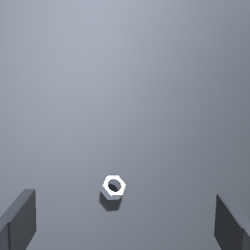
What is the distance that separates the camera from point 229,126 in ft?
0.89

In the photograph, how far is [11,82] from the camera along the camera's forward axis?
22.3cm

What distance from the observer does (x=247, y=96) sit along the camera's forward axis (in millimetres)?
312

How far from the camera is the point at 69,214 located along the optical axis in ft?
0.58

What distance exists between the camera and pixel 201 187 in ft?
0.72

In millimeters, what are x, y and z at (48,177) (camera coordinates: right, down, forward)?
(-46, 31, 186)

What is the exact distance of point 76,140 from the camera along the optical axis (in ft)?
0.69

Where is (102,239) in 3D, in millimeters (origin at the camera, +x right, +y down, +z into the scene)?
(-12, 63, 174)

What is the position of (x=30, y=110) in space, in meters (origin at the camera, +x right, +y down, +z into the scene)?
(-0.065, -0.010, 0.212)

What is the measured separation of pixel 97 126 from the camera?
22.3 cm

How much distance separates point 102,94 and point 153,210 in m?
0.10

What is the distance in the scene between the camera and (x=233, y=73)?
33.1 centimetres

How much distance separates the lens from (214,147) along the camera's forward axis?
0.25m
